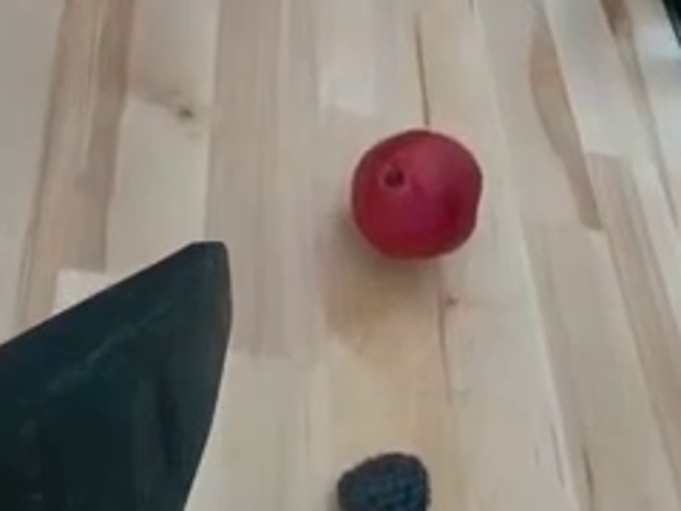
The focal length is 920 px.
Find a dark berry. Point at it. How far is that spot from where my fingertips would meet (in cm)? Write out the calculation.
Where the fingertips would meet: at (521, 285), depth ≈ 11.0 cm
Dark berry: at (381, 489), depth ≈ 26.4 cm
Forward = object depth − fingertip depth = 26.4 − 11.0 = 15.4 cm
Right of the fingertips ≈ -2.6 cm
Down from the fingertips ≈ 8.6 cm
Distance = √(forward² + right² + down²) = √(15.4² + (-2.6)² + 8.6²) = 17.8 cm
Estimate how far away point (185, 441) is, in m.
0.092
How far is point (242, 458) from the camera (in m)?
0.268
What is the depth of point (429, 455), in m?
0.297
